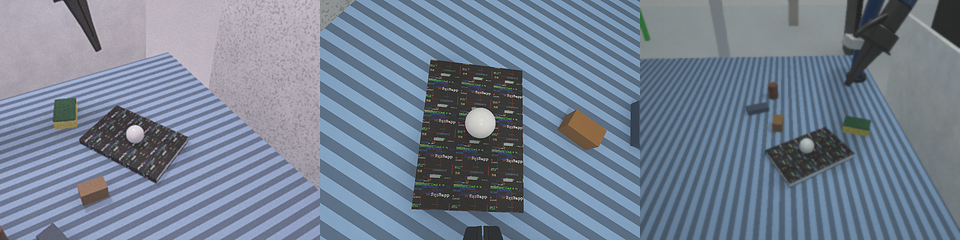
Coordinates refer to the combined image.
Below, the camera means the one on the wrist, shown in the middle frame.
1. How far from the book located at 464,157 is the ball located at 480,122 in inches?
Around 2.4 inches.
2. Could you estimate how far the book located at 464,157 is from the camera in inches?
Estimated at 12.4 inches.
3. Along the viewing direction, how far away is the ball located at 480,122 in inches?
Around 11.3 inches.
4. Distance of the block located at 582,130 from the lens in inches?
The camera is 13.2 inches from the block located at 582,130.
5. Compute the norm of the vector from the block located at 582,130 to point 333,113. In inches, please.
roughly 14.6 inches
